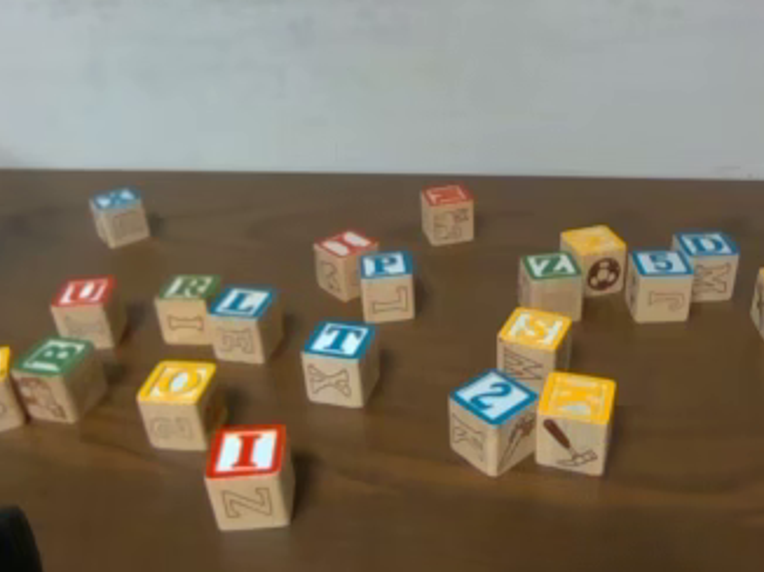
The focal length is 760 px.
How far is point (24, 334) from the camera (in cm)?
45.1
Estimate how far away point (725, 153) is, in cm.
57.5
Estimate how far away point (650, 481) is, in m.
0.322
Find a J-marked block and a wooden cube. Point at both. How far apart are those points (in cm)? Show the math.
J-marked block: at (493, 406), depth ~ 32.3 cm
Wooden cube: at (247, 479), depth ~ 29.7 cm
Difference across the image ~ 10.2 cm
Depth difference = 32.3 - 29.7 = 2.6 cm
Distance = sqrt(difference across the image**2 + depth difference**2) = sqrt(10.2**2 + 2.6**2) = 10.5 cm
